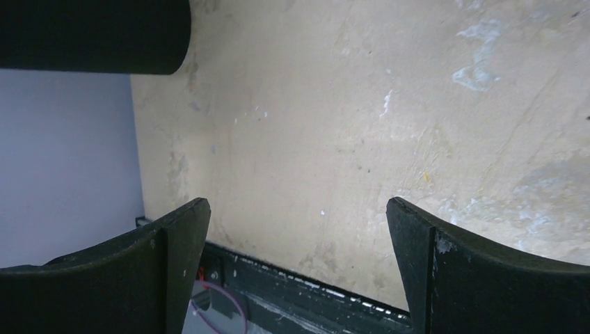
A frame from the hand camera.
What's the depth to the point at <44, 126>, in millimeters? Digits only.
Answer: 641
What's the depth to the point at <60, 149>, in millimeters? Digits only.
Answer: 664
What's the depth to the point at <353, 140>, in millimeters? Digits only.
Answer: 351
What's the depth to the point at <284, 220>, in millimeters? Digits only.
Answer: 442
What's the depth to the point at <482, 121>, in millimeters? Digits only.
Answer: 263
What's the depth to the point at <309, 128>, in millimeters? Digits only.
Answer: 391
